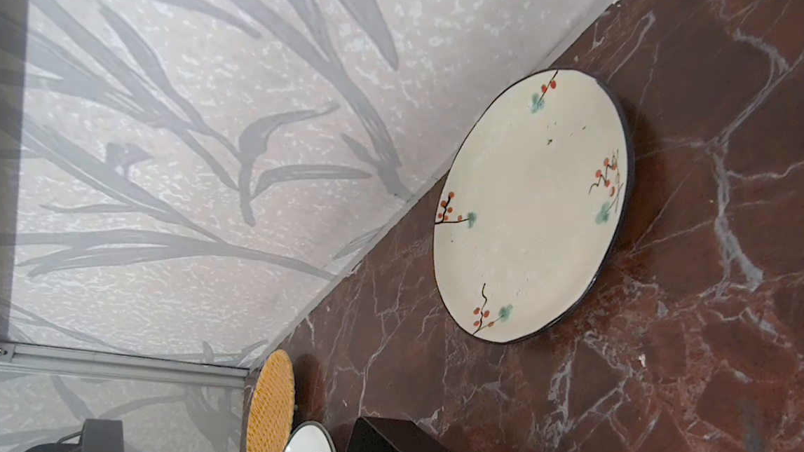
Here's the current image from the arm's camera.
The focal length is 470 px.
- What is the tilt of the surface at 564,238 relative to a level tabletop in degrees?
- About 5 degrees
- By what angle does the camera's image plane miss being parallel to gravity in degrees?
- About 29 degrees
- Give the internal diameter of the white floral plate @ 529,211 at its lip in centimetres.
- About 18.0cm
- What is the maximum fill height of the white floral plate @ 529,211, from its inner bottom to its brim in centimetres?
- About 1.3cm
